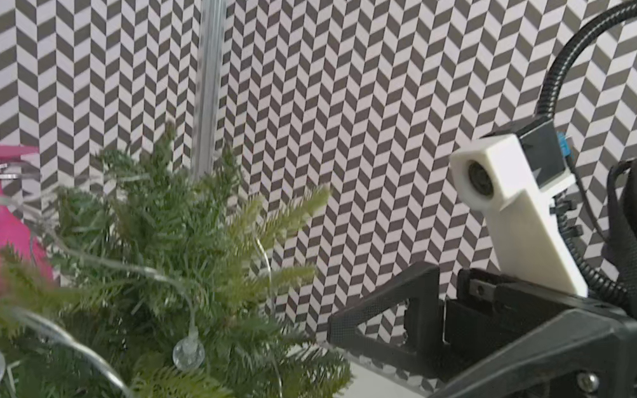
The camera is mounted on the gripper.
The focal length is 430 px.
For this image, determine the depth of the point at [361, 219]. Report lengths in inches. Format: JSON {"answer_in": 30.3}
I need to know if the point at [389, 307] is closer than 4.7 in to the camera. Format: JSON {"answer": false}
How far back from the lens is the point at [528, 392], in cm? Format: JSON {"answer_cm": 19.0}
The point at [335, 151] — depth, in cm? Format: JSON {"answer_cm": 76.3}
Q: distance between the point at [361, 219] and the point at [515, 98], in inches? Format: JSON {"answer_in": 12.0}
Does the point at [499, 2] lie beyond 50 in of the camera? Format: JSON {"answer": false}
